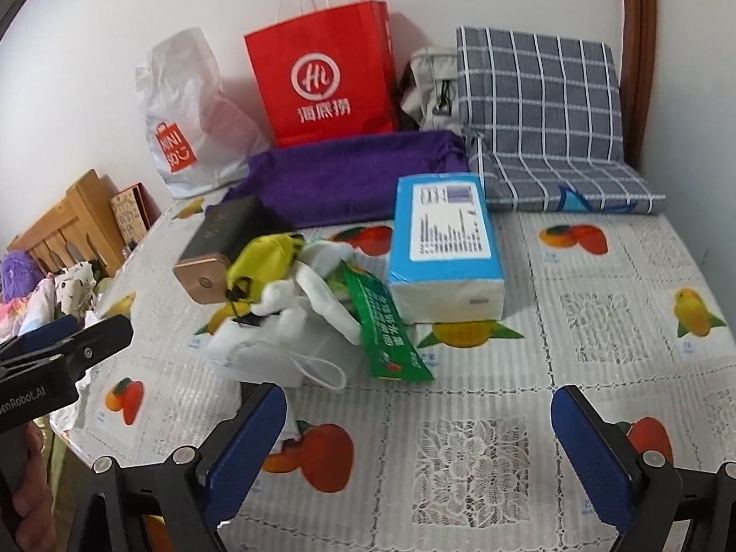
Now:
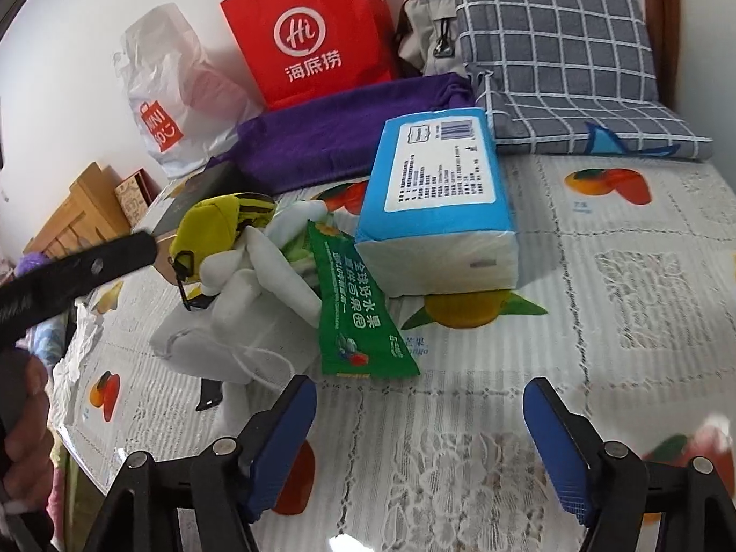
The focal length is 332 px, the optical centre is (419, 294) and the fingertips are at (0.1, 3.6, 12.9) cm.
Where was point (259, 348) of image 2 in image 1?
[317, 358]
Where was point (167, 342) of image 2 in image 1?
[227, 352]
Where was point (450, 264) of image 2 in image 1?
[455, 301]
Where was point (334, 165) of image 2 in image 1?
[350, 210]
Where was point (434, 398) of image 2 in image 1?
[445, 396]
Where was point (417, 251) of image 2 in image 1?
[432, 291]
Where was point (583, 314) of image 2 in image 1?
[550, 338]
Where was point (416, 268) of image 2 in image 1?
[429, 303]
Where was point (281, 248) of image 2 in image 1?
[325, 282]
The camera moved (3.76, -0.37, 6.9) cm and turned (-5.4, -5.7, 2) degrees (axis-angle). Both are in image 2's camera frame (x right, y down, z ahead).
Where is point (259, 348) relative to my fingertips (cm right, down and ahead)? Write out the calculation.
In image 1: (317, 358)
Lens distortion: too large to triangulate
Estimated depth ≈ 15.9 cm
Right of the camera ≈ -8.5 cm
Down from the camera ≈ 2.9 cm
From the fingertips = (right, down, depth) - fingertips = (-8.5, 2.9, 15.9) - (0.1, 3.6, 12.9) = (-8.6, -0.7, 3.0) cm
Between the fingers? no
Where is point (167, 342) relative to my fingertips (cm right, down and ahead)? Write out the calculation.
In image 1: (227, 352)
Lens distortion: too large to triangulate
Estimated depth ≈ 15.7 cm
Right of the camera ≈ -15.3 cm
Down from the camera ≈ 2.9 cm
From the fingertips = (right, down, depth) - fingertips = (-15.3, 2.9, 15.7) - (0.1, 3.6, 12.9) = (-15.4, -0.7, 2.8) cm
Between the fingers? no
